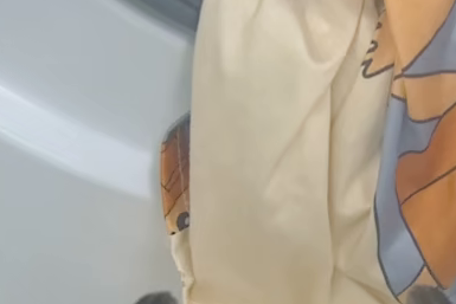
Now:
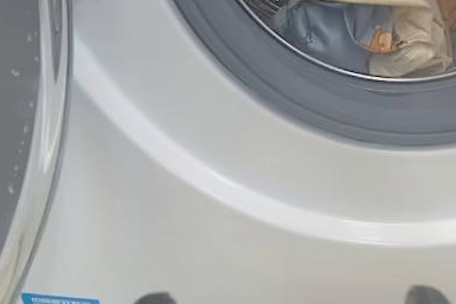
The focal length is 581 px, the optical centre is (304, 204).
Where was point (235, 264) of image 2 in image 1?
[80, 243]
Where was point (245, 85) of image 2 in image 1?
out of view
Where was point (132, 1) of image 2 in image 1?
out of view
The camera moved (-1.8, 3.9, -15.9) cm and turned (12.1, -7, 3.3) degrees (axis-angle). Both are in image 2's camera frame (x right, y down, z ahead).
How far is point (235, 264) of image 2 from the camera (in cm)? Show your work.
Same point in image 1: (80, 243)
Lens distortion: small
With the camera's turn undone = (80, 243) rotated by (-12.1, 7, -3.3) degrees = (158, 377)
Parallax in y = 377 - 264 = 113 px
Pixels from centre = 377 - 204 = 173 px
Depth = (focal length × move down - pixels from centre × move ahead) / parallax = (581 × 3.9 - 173 × (-15.9)) / 113 = (2265.9 - (-2750.7)) / 113 = 5016.6 / 113 = 44.4 cm
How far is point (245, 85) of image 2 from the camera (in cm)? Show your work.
Same point in image 1: out of view, so can't triangulate
Depth by eye ≈ 36.5 cm
